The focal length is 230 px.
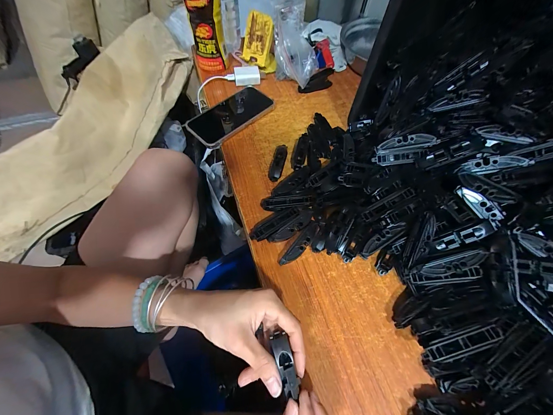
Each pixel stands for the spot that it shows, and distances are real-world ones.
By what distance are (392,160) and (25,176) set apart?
87.3 cm

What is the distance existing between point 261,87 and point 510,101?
0.41 meters

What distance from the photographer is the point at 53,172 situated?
638mm

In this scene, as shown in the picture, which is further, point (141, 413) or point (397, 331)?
point (141, 413)

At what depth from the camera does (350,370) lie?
0.27 metres

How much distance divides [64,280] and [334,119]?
488 mm

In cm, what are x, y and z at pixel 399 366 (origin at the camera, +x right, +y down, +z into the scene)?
(14.3, 18.5, 27.2)

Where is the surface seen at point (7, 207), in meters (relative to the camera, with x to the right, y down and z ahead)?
(-0.709, 0.000, 0.618)

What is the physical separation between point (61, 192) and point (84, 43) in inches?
30.41

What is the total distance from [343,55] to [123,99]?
610 millimetres

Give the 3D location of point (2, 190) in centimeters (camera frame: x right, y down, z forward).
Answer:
(-70.8, -4.5, 60.6)

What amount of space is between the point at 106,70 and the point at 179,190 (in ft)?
1.77

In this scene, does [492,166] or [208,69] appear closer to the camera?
[492,166]

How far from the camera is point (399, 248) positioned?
310mm

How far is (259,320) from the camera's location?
0.724ft

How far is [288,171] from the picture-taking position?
0.40m

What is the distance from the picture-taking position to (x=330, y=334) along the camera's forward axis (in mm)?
286

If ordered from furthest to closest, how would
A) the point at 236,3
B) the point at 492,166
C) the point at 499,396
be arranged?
1. the point at 236,3
2. the point at 492,166
3. the point at 499,396

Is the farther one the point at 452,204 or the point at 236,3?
the point at 236,3

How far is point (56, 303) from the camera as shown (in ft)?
0.85

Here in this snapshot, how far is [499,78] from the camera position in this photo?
29.5 centimetres

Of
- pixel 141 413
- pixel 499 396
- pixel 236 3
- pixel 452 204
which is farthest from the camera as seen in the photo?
pixel 236 3

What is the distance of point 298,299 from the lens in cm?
30.5
